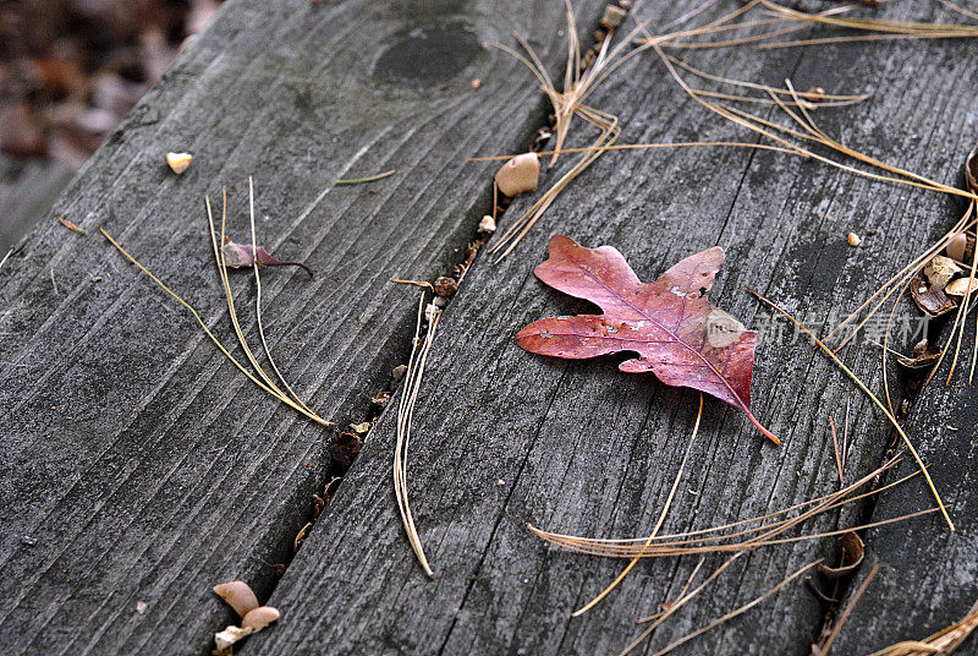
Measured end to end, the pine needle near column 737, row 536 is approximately 110 millimetres.
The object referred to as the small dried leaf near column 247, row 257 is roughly 32 millimetres long.
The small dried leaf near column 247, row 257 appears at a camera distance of 342 millimetres.
